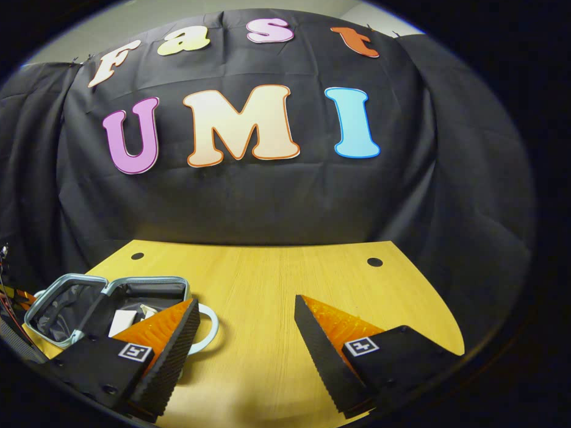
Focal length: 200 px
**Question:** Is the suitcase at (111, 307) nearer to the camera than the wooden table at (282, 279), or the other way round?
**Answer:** suitcase

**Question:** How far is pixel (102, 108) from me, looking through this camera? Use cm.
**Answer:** 44.3

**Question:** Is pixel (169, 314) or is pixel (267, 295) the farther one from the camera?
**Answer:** pixel (267, 295)

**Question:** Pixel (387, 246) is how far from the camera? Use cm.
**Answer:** 68.9

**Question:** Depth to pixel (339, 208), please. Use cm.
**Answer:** 67.1

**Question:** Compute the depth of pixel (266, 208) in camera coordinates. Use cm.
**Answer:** 65.4

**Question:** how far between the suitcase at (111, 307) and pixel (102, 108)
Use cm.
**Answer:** 92.5

